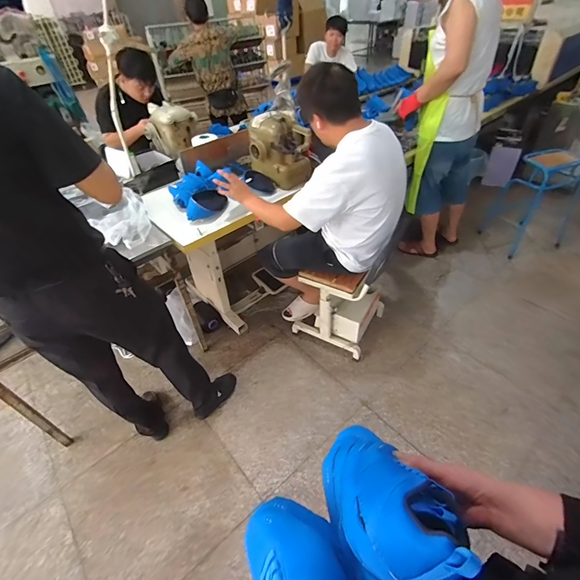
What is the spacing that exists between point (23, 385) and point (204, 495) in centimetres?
111.0

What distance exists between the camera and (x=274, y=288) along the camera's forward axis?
210.6 centimetres

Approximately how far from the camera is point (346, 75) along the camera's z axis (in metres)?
1.144

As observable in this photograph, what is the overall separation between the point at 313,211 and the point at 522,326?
4.501ft

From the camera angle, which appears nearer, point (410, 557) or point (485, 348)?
point (410, 557)

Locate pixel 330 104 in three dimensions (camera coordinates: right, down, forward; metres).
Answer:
(0.147, -0.666, 1.183)

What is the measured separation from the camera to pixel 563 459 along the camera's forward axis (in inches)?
52.48

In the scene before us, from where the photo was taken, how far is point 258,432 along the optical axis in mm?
1493

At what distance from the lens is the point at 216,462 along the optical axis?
140.9 centimetres

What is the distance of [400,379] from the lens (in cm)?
164.3

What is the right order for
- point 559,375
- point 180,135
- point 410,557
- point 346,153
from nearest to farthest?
point 410,557 < point 346,153 < point 559,375 < point 180,135

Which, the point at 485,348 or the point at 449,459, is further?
the point at 485,348

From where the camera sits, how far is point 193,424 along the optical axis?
60.48 inches

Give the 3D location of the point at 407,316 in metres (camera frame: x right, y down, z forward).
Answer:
(0.694, 0.155, 1.935)

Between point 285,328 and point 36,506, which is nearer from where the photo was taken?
point 36,506

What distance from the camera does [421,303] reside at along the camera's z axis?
199.5 cm

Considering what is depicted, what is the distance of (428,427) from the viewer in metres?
1.456

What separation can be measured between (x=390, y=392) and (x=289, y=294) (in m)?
0.846

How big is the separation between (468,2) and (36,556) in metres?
2.850

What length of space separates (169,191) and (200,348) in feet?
2.727

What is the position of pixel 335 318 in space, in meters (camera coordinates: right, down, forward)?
(0.226, 0.142, 1.642)

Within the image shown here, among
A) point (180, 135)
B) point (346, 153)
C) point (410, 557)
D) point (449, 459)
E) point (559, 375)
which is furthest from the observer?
point (180, 135)

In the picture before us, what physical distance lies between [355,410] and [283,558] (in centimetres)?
122.1
